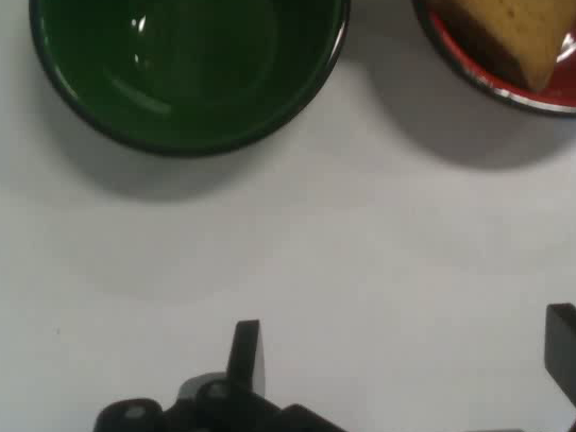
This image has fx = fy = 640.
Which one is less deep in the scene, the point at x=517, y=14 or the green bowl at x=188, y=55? The point at x=517, y=14
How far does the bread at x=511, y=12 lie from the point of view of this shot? 0.33 m
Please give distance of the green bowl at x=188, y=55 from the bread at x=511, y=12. 0.19 m
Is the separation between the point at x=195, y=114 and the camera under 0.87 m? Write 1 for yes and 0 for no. 1
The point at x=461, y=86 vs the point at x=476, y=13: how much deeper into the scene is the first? 0.07 m
